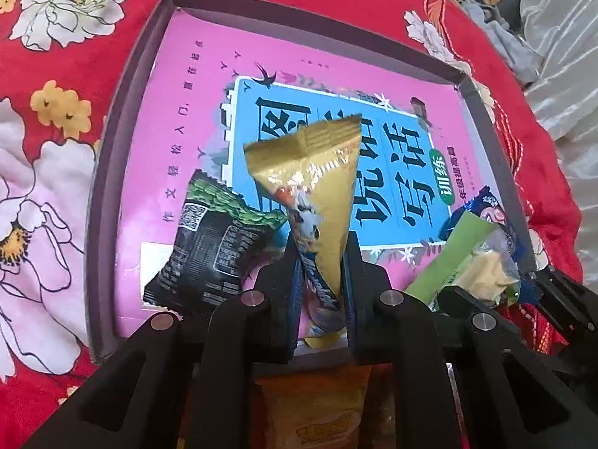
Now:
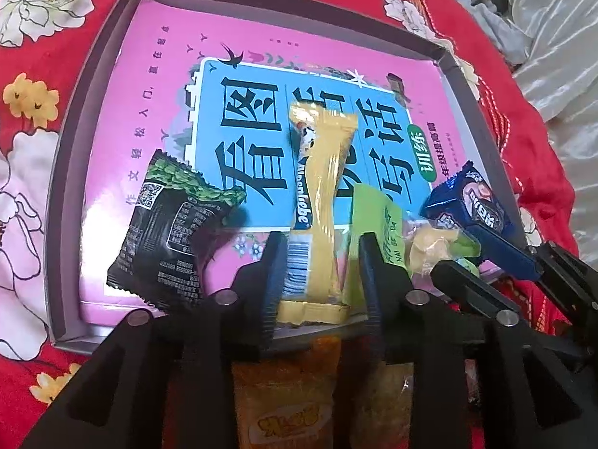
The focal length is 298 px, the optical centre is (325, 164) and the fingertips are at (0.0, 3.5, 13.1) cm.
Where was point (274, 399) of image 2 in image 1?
[312, 410]
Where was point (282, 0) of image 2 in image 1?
[312, 20]
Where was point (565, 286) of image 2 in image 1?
[562, 307]
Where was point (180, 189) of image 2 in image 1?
[223, 211]
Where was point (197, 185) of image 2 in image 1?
[238, 207]
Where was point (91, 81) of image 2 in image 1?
[127, 94]
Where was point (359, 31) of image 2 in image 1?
[385, 54]
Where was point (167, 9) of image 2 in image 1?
[200, 23]
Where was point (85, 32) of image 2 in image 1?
[117, 41]
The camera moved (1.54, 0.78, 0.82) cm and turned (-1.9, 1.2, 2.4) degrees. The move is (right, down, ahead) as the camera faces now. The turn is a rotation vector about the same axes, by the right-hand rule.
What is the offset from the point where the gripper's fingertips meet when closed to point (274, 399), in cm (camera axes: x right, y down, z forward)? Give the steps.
Same point in image 1: (312, 410)
Lens distortion: too large to triangulate
Depth ≈ 8.0 cm
Right of the camera ≈ -1.8 cm
Down from the camera ≈ 8.4 cm
From the fingertips = (right, down, depth) − fingertips = (-1.8, 8.4, 8.0) − (0.0, 3.5, 13.1) = (-1.8, 4.9, -5.1) cm
Is that point where the fingertips would close? no
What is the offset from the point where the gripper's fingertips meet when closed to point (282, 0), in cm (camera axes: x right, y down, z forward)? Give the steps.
Same point in image 1: (312, 20)
Lens distortion: too large to triangulate
Depth ≈ 20.9 cm
Right of the camera ≈ -3.4 cm
Down from the camera ≈ -12.9 cm
From the fingertips = (right, down, depth) − fingertips = (-3.4, -12.9, 20.9) − (0.0, 3.5, 13.1) = (-3.4, -16.4, 7.8) cm
Is that point where the fingertips would close? no
